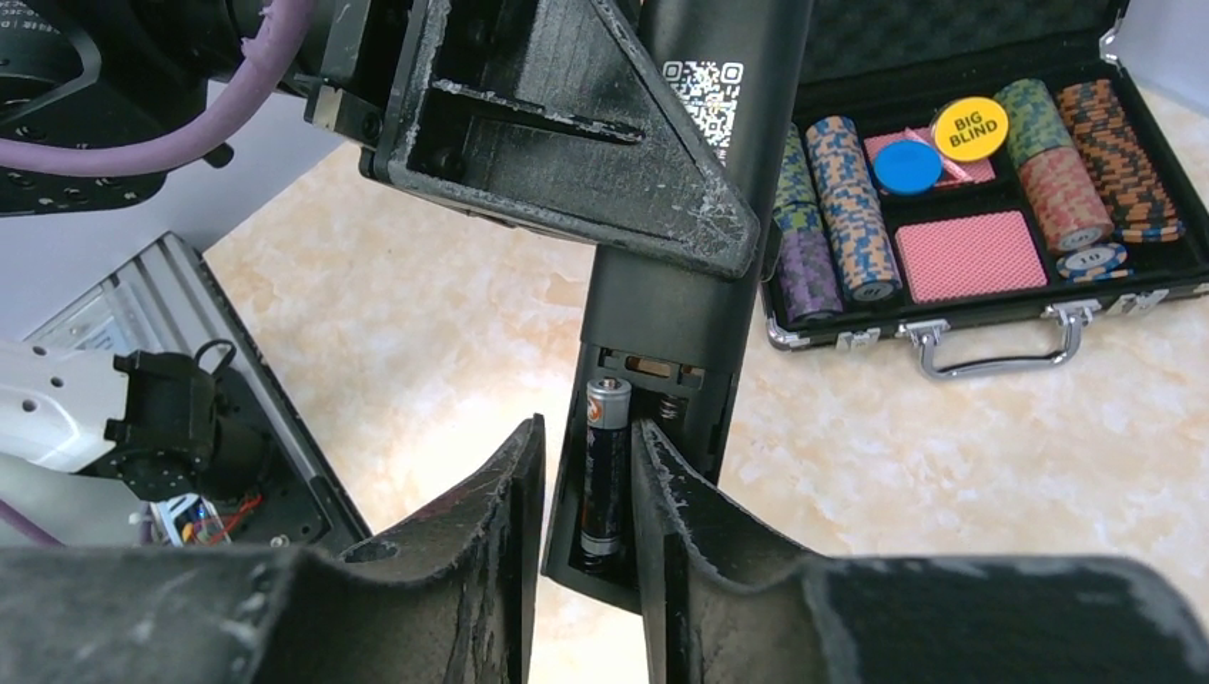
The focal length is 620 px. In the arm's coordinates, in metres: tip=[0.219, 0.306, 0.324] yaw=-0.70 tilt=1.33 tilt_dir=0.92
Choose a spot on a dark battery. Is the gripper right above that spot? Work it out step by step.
Dark battery: at (605, 470)
Spot straight below the gripper: (588, 431)
Offset right in the picture: about 0.005 m
Offset up in the picture: about -0.010 m
Picture right, in the arm's axes = (cos(yaw), sin(yaw)) = (cos(-0.70), sin(-0.70)) = (0.765, -0.644)
Picture up, in the arm's axes = (-sin(yaw), cos(yaw)) = (0.644, 0.765)
Move = offset right * picture right + offset up * picture up = 0.005 * (0.765, -0.644) + (-0.010) * (0.644, 0.765) = (-0.003, -0.011) m
Target = tip + move = (0.219, 0.306) + (-0.003, -0.011) = (0.216, 0.295) m
Length of the move = sqrt((-0.003)^2 + (-0.011)^2) = 0.011 m
Lined up (within 0.02 m)? 0.011 < 0.02, so yes
